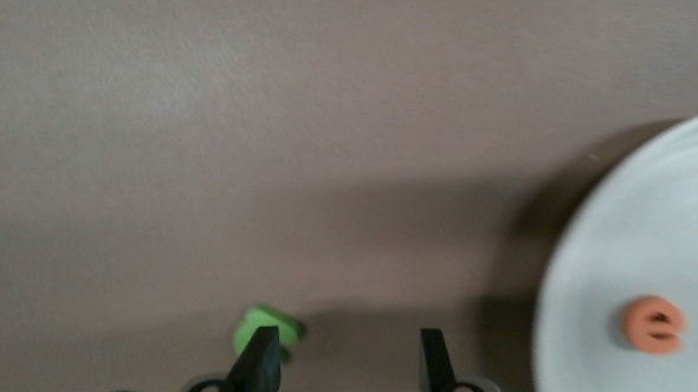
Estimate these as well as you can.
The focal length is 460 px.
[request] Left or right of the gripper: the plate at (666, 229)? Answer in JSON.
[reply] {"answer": "right"}
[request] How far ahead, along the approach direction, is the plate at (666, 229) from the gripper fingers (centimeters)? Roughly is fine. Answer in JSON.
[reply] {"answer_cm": 4}
